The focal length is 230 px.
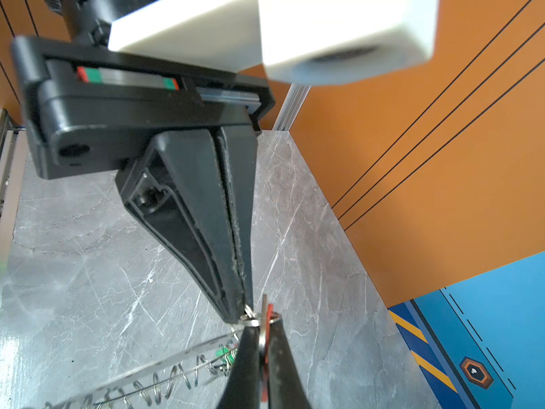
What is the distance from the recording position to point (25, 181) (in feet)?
1.372

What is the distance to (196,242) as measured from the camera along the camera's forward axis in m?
0.117

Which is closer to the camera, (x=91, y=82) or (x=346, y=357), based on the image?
(x=91, y=82)

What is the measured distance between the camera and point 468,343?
1.488 feet

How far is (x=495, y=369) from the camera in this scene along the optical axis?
0.426 m

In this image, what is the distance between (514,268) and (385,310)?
0.266 m

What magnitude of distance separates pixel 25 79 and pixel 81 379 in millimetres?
420

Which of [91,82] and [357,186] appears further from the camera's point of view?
[357,186]

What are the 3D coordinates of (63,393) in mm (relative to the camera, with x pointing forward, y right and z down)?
(304, -282, 238)

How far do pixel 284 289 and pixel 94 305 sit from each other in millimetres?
343

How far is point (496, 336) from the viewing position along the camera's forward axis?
418 millimetres

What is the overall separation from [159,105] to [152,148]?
0.54 inches

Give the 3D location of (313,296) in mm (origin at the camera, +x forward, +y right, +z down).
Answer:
(526, 91, 192)

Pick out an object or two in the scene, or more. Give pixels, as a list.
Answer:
- red-tagged key [264,311]

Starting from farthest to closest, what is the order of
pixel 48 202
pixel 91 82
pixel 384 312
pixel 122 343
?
pixel 384 312, pixel 48 202, pixel 122 343, pixel 91 82

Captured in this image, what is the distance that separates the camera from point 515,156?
36.9 centimetres

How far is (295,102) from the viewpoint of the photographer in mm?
762

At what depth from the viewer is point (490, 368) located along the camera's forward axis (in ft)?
1.415
